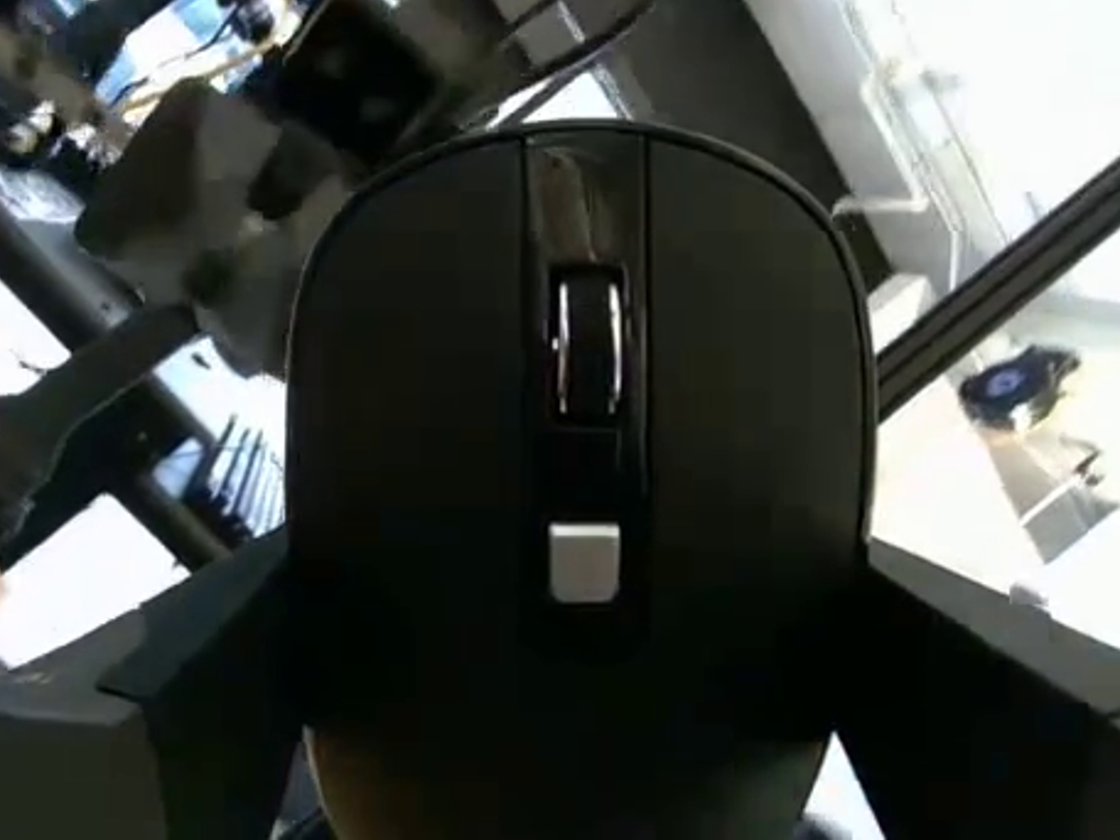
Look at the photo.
length of the scroll wheel at 588,347:
1.6 cm
measured depth of the scroll wheel at 588,347:
8.2 cm
